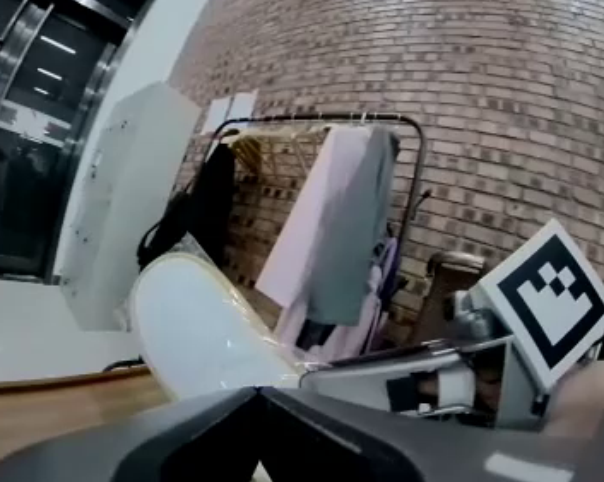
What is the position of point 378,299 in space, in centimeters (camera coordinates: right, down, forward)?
(21.2, 15.7, 69.6)

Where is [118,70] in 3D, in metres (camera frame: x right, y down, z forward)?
(-1.661, -1.715, 1.889)

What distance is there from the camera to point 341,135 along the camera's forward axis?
2.251 feet

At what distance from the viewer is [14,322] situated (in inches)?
39.32

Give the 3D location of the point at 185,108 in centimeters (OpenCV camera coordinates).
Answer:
(-82.0, -100.8, 170.0)

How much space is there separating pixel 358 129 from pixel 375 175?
14.2cm

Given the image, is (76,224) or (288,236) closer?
(288,236)

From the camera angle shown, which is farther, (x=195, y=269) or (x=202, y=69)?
(x=202, y=69)

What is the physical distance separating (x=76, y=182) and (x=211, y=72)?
5.109 feet

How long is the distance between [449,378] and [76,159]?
2.830 m

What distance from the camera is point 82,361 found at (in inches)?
41.83

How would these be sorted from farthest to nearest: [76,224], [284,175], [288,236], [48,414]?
1. [76,224]
2. [284,175]
3. [288,236]
4. [48,414]

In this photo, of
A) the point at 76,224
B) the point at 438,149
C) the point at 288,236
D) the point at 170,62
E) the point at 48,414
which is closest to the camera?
the point at 48,414

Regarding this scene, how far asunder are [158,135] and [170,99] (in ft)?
0.932

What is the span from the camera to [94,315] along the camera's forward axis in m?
1.374

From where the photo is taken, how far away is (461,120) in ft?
3.204

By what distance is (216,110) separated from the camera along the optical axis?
1738mm

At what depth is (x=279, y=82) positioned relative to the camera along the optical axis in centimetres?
148.4

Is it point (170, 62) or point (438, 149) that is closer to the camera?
point (438, 149)

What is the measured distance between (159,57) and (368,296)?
3078mm

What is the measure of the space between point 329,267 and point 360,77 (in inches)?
44.10

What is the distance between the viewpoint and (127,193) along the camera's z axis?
1461 mm

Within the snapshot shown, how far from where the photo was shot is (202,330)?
202 millimetres
